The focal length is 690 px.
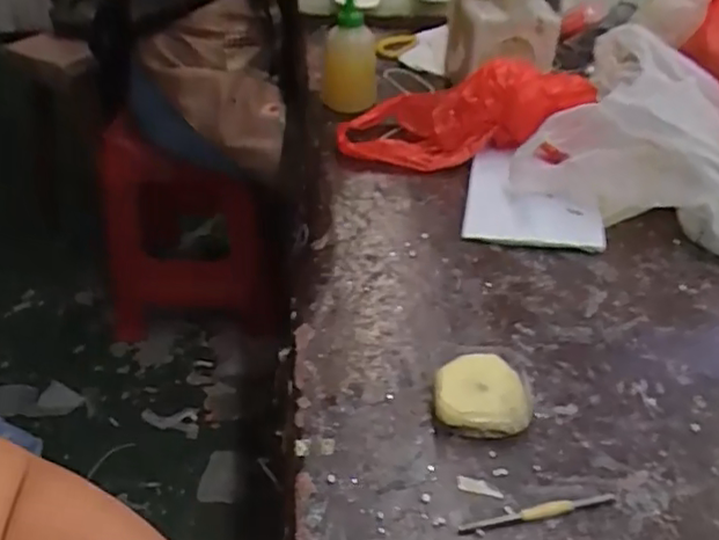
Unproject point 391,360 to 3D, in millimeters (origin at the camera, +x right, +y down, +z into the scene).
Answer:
(24, 69, 526)

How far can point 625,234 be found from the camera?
2.200ft

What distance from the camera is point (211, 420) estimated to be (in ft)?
4.537

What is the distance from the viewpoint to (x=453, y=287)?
0.596 metres

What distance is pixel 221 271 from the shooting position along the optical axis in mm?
1523

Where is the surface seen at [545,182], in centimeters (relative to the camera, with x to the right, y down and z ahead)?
(18.3, -8.6, 68.5)

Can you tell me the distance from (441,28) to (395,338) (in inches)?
24.83

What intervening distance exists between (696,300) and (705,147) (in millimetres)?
134

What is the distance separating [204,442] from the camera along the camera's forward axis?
134.4cm

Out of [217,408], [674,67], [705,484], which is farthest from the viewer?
[217,408]

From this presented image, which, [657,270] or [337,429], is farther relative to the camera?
[657,270]

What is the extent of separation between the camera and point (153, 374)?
4.947 feet

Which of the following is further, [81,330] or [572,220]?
[81,330]

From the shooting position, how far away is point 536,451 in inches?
18.06

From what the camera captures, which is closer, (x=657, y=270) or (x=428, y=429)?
(x=428, y=429)

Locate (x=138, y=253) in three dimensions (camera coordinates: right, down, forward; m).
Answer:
(-0.497, -0.038, 1.534)

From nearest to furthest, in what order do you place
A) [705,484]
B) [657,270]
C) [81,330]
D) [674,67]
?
[705,484]
[657,270]
[674,67]
[81,330]

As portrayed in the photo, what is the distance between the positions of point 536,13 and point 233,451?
36.46 inches

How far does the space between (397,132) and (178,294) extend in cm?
88.4

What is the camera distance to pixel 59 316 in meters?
1.627

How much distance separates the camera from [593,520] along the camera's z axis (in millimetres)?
419

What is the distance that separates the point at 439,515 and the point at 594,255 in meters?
0.316

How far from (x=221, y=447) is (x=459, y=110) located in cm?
85.6
